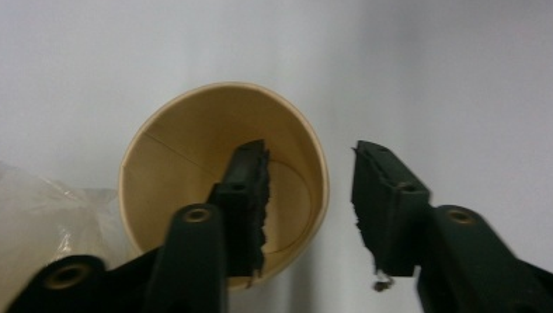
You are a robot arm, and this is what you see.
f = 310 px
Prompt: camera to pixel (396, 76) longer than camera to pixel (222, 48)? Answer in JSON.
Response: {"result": false}

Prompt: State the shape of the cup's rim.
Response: The rim is round.

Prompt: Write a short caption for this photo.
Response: A robot gripper reaches down with one finger inside a tan cup.

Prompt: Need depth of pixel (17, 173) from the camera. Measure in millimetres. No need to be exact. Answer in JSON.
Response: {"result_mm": 219}

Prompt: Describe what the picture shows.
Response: Two dark gripper fingers are held open around one side of an open tan cup on a pale surface, with a clear plastic bag or wrapping at the left edge.

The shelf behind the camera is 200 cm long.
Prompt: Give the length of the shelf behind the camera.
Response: 200 cm

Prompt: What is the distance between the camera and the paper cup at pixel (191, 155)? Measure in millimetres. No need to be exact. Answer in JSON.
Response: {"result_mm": 144}

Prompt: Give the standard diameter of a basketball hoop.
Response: 18 inches (about 46 cm)

